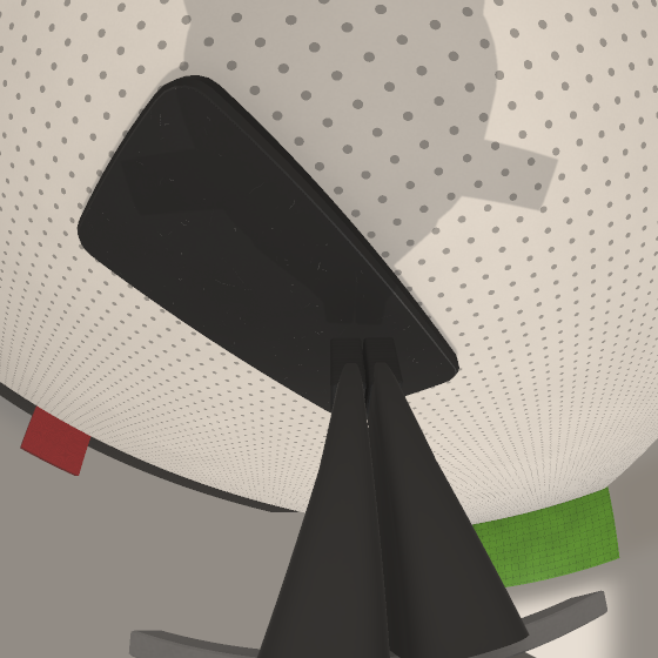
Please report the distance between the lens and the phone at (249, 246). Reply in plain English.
In this image, the depth of the phone at (249, 246) is roughly 8.6 cm.
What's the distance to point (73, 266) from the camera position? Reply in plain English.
The depth of point (73, 266) is 10.1 cm.
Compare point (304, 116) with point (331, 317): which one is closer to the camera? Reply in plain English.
Of point (304, 116) and point (331, 317), the one in front from the camera's view is point (304, 116).
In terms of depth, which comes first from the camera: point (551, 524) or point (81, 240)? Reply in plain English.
In the comparison between point (551, 524) and point (81, 240), the closer to the camera is point (81, 240).
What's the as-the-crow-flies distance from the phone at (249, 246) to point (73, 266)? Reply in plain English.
In the real scene, the phone at (249, 246) and point (73, 266) are separated by 8.2 cm, point to point.
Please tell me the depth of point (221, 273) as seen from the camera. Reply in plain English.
Looking through the camera, point (221, 273) is about 9.4 cm away.
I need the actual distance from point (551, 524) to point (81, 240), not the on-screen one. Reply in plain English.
The estimated distance from point (81, 240) to point (551, 524) is 114.2 cm.
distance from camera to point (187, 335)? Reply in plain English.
The photo places point (187, 335) at a depth of 13.2 cm.
